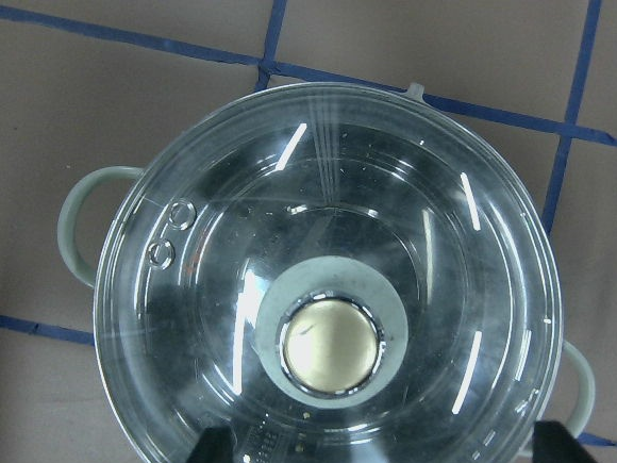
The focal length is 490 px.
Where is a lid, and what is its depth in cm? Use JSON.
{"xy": [327, 279], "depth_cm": 21.6}
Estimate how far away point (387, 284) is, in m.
0.226
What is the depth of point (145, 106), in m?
0.383
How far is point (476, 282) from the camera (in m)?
0.306
